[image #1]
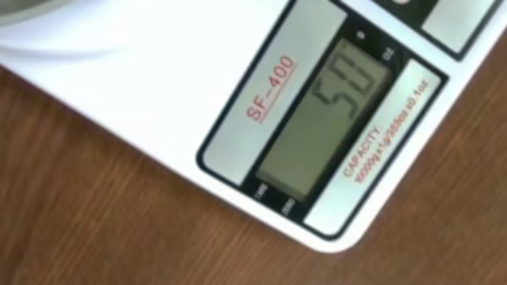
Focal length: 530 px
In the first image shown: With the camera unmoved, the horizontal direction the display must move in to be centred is left.
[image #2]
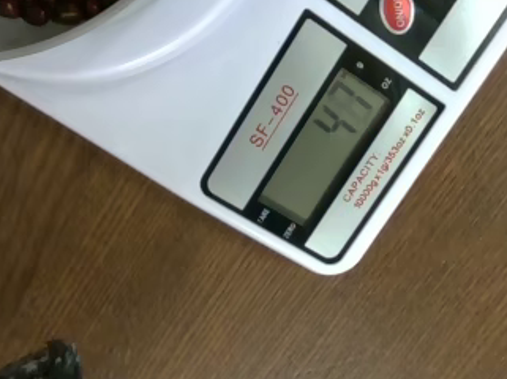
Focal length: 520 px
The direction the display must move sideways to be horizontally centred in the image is left.
